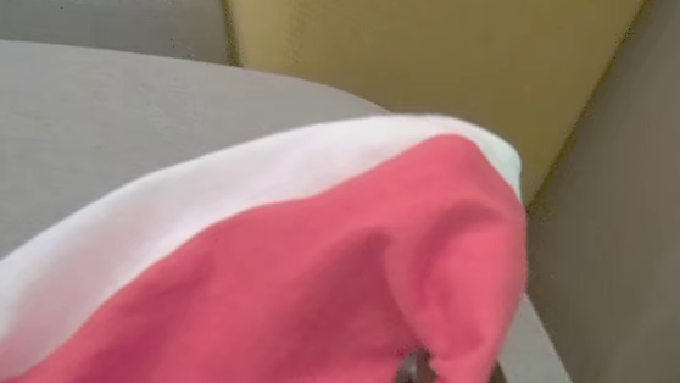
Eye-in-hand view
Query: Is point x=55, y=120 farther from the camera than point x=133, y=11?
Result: No.
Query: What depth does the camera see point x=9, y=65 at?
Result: 0.327 m.
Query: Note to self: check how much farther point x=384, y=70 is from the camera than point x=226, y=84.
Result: 0.108 m.
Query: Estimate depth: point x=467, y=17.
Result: 0.466 m.
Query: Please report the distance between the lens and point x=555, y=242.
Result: 0.631 m.
